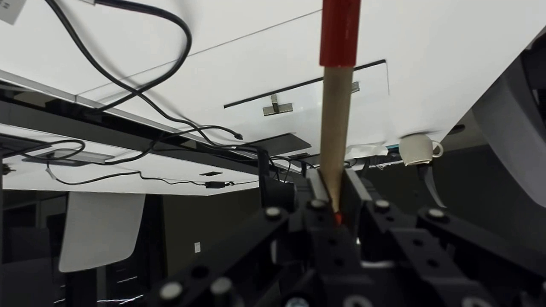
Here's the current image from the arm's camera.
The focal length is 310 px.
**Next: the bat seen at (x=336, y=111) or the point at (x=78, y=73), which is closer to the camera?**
The bat seen at (x=336, y=111)

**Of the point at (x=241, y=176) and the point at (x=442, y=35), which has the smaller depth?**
The point at (x=442, y=35)

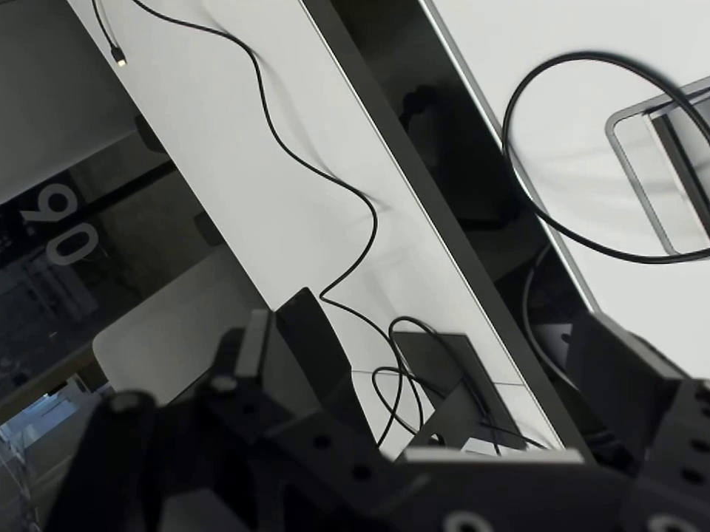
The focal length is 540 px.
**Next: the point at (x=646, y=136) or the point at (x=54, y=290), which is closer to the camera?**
The point at (x=646, y=136)

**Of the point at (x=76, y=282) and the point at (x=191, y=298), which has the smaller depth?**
The point at (x=191, y=298)

